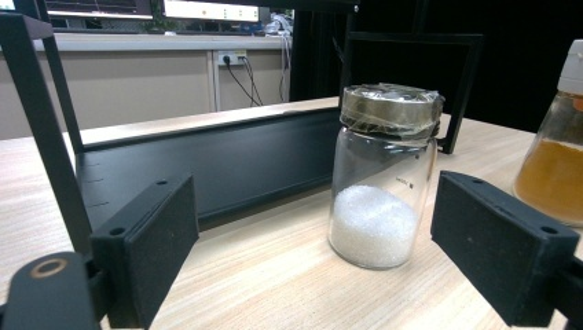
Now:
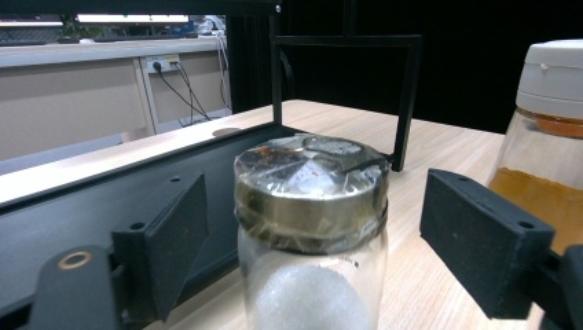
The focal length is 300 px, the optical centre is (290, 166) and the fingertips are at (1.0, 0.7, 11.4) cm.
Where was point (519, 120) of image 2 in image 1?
[558, 101]
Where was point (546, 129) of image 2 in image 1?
[581, 108]
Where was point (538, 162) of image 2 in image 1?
[573, 136]
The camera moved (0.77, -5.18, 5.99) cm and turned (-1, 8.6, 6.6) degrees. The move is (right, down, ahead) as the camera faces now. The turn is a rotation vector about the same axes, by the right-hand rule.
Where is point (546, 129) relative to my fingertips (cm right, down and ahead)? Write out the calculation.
Match in image 1: (581, 108)
Lens distortion: small
Corrected for the turn = (581, 108) rotated by (1, -8.6, -6.6) degrees = (498, 83)
Shift in x = 498 - 546 = -48 px
Pixels from centre = 498 - 290 = 208 px
Depth = (focal length · move right - pixels from centre · move ahead) / shift = (300 · 0.77 - 208 · 5.99) / (-48) = (231 - 1245.92) / (-48) = -1014.92 / (-48) = 21.1 cm
Right of the camera ≈ 18.2 cm
Down from the camera ≈ -2.6 cm
From the fingertips = (right, down, depth) - fingertips = (18.2, -2.6, 21.1) - (1.0, 0.7, 11.4) = (17.2, -3.3, 9.7) cm
Would closing now pinch that exact spot? no
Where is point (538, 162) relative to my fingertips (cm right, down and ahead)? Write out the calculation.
Match in image 1: (573, 136)
Lens distortion: small
Corrected for the turn = (573, 136) rotated by (1, -8.6, -6.6) degrees = (494, 108)
Shift in y = 108 - 162 = -54 px
Pixels from centre = 108 - 166 = -58 px
Depth = (focal length · move down - pixels from centre · move ahead) / shift = (300 · (-5.18) - (-58) · 5.99) / (-54) = (-1554 - (-347.42)) / (-54) = -1206.58 / (-54) = 22.3 cm
Right of the camera ≈ 18.6 cm
Down from the camera ≈ -0.2 cm
From the fingertips = (right, down, depth) - fingertips = (18.6, -0.2, 22.3) - (1.0, 0.7, 11.4) = (17.6, -0.9, 10.9) cm
Would closing now pinch that exact spot? no
